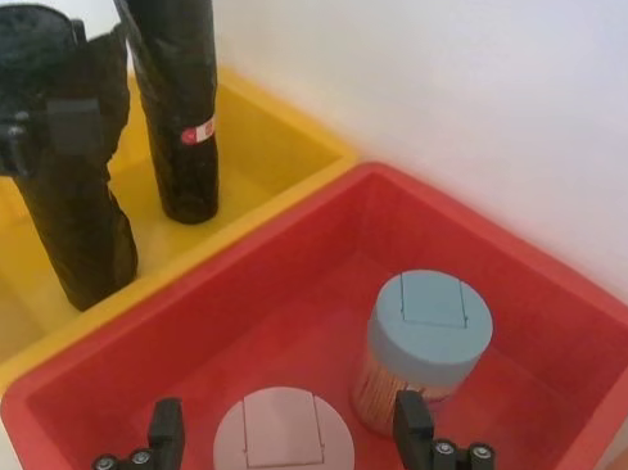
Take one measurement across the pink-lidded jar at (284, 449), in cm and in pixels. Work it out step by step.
True span: about 4.7 cm
Edges: (214, 455), (352, 445)
Span in pixels = sqrt((352 - 214)^2 + (455 - 445)^2) = 138 px
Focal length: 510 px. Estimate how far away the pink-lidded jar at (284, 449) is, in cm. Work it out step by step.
Depth = focal length * true span / span in pixels = 510 * 4.7 / 138 = 17.4 cm
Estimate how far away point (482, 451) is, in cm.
14.7
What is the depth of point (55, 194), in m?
0.230
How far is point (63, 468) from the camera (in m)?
0.180
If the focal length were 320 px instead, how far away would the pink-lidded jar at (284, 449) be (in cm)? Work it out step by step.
Depth = focal length * true span / span in pixels = 320 * 4.7 / 138 = 10.9 cm
